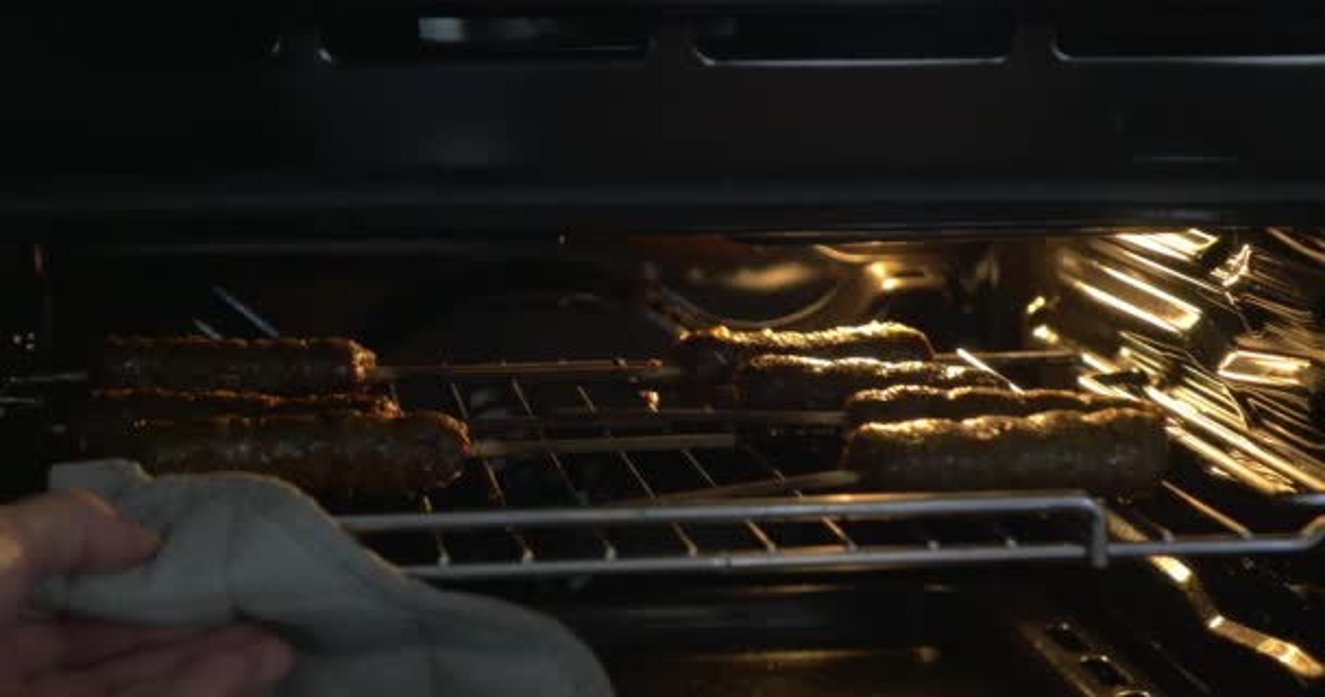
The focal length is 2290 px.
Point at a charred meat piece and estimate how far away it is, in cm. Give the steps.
Location: (314, 451)
Endpoints: (136, 443), (467, 451)
Size in the image = √((467 − 136)² + (451 − 443)²) = 331 px
Physical size ≈ 12.0 cm
Distance from the camera = focal length × physical size ÷ size in the image = 2290 × 12.0 ÷ 331 = 83.0 cm
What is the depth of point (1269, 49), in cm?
69.3
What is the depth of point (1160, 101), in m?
0.69
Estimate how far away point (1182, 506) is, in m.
0.89
